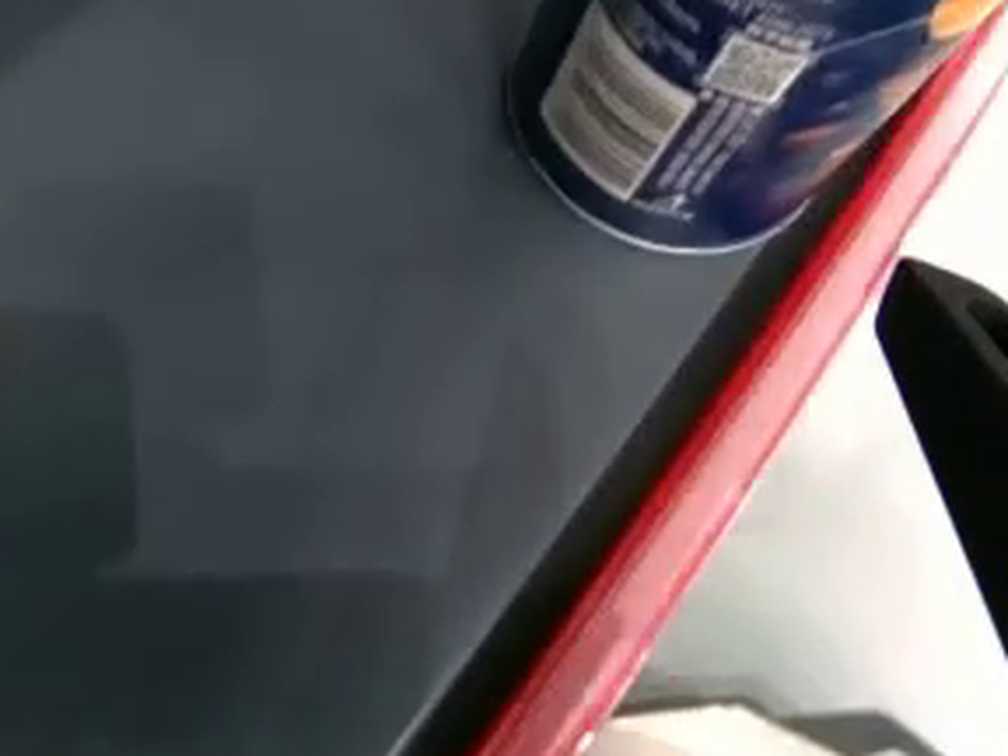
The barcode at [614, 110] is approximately 0.024 meters in width.
